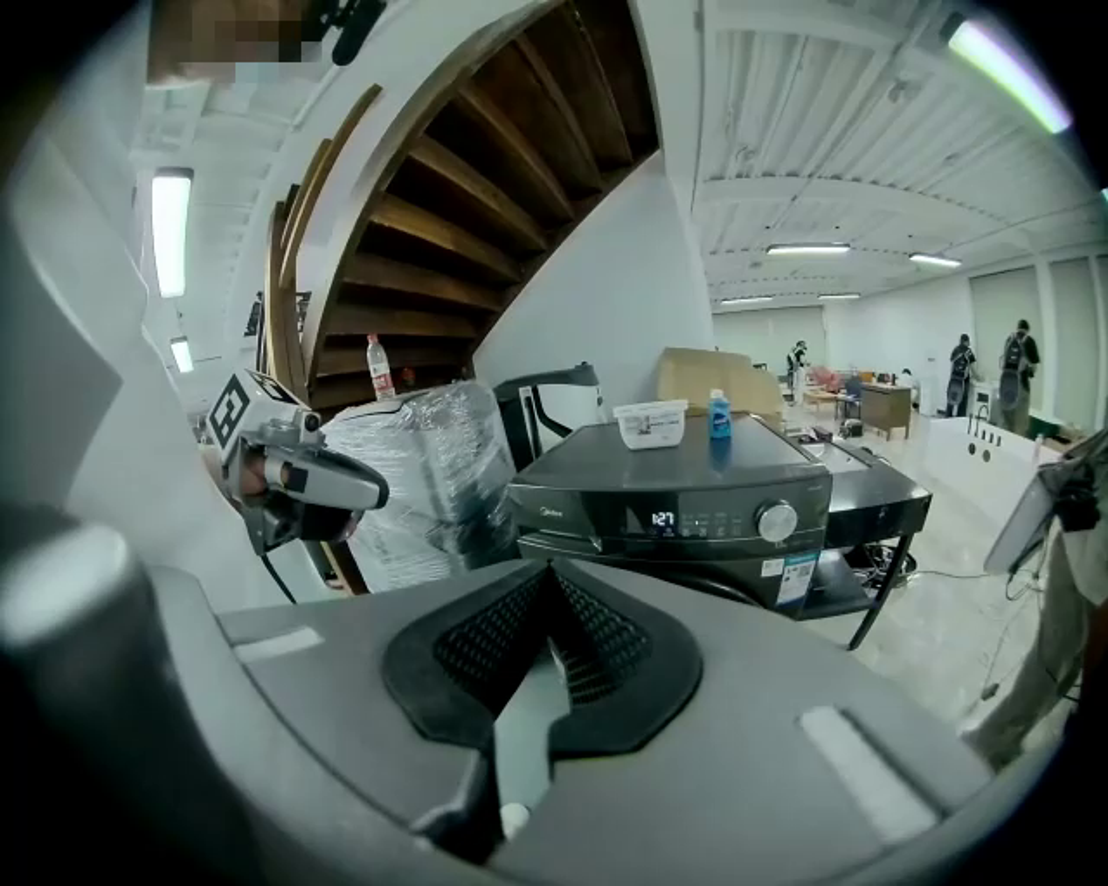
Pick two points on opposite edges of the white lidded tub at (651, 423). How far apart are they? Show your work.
Physical size ≈ 15.3 cm
Edge pixels: (618, 428), (685, 422)
Apparent size = √((685 - 618)² + (428 - 422)²) = 67 px
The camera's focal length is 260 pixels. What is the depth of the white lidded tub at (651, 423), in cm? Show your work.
Distance = focal length × physical size / apparent size = 260 × 15.3 / 67 = 59.4 cm
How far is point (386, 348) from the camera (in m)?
1.445
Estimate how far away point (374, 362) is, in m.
0.761
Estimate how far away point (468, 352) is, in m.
2.060
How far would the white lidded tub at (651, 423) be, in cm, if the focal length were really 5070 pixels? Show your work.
Distance = focal length × physical size / apparent size = 5070 × 15.3 / 67 = 1157.8 cm
